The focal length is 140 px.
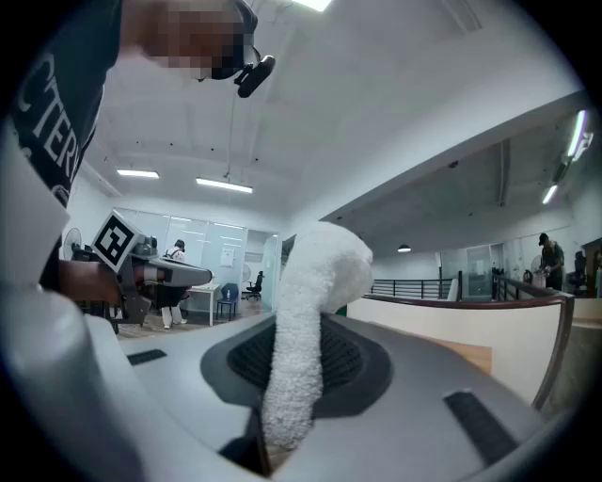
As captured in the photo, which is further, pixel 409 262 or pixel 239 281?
pixel 409 262

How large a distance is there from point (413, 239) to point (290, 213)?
469.8cm

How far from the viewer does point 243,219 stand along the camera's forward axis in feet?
12.169

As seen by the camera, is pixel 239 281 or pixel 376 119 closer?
pixel 376 119

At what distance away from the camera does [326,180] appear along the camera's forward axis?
2.359 metres

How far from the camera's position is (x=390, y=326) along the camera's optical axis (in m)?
1.003

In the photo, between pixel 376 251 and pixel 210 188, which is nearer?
pixel 210 188

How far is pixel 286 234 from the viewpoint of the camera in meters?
4.017

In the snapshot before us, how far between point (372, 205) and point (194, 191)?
493.1cm

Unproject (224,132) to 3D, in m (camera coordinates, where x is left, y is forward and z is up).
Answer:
(1.591, 2.270, 2.203)

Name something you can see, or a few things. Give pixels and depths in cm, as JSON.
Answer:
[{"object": "white cloth", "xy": [301, 320], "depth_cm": 8.6}]

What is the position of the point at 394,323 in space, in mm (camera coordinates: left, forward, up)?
(-788, 983, -712)

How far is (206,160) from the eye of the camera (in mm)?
2834

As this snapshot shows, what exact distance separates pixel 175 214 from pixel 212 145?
2012 millimetres

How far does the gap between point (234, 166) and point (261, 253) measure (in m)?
3.174

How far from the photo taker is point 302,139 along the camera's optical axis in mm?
2571

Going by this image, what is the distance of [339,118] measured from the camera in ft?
6.740

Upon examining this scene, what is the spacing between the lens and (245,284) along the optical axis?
5.173 m
